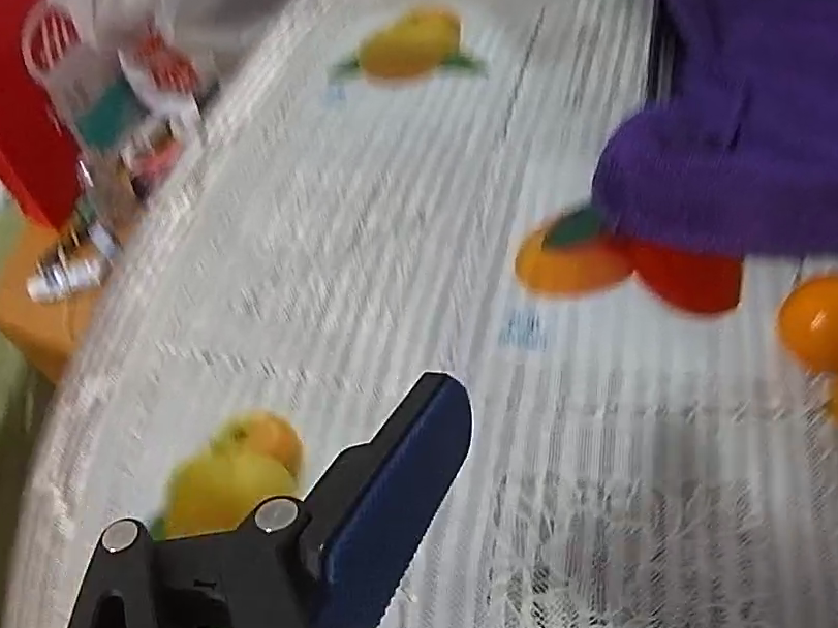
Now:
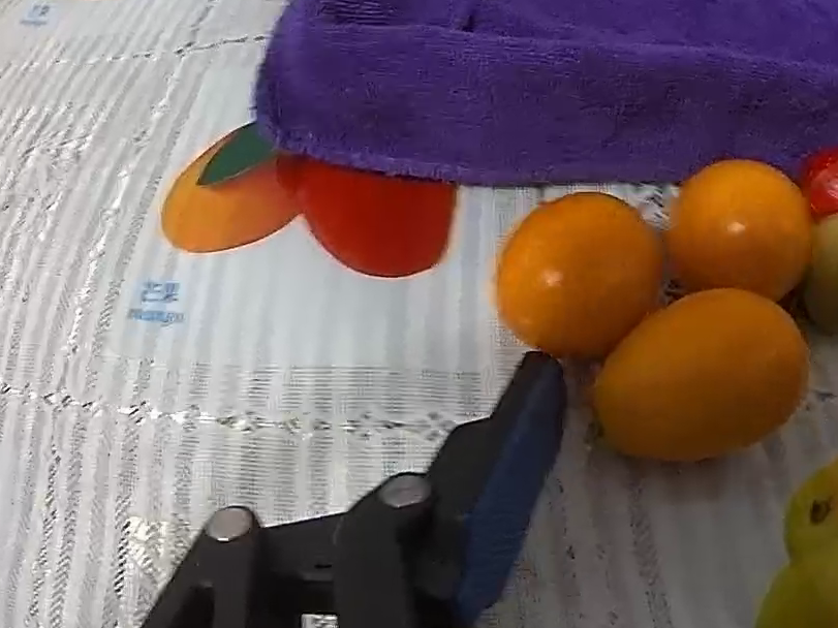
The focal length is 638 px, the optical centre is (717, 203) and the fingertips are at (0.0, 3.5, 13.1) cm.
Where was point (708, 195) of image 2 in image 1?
out of view
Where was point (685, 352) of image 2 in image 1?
out of view
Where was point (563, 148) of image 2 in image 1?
[818, 235]
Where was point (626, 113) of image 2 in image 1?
out of view
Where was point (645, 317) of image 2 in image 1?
out of view
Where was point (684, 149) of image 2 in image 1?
out of view
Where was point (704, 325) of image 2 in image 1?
out of view
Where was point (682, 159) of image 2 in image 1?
out of view
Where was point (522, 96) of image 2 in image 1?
[791, 204]
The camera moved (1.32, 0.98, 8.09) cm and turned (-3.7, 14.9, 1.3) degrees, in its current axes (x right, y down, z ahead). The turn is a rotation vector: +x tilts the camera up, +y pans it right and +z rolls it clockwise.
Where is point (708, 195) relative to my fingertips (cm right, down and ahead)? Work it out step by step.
In image 1: out of view, so can't triangulate
Estimated depth ≈ 13.5 cm
Right of the camera = (x - centre x) · depth / focal length = (708 - 717) · 13.5 / 638 = -0.2 cm
Down from the camera = (y - centre y) · depth / focal length = (195 - 203) · 13.5 / 638 = -0.2 cm
Offset = (right, down, depth) - fingertips = (-0.2, -0.2, 13.5) - (0.0, 3.5, 13.1) = (-0.2, -3.7, 0.4) cm
Between the fingers? no
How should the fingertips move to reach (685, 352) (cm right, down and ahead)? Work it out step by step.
In image 1: out of view, so can't triangulate
Estimated depth ≈ 10.8 cm
Right of the camera = (x - centre x) · depth / focal length = (685 - 717) · 10.8 / 638 = -0.5 cm
Down from the camera = (y - centre y) · depth / focal length = (352 - 203) · 10.8 / 638 = 2.5 cm
Offset = (right, down, depth) - fingertips = (-0.5, 2.5, 10.8) - (0.0, 3.5, 13.1) = (-0.5, -1.0, -2.3) cm
Between the fingers? maybe
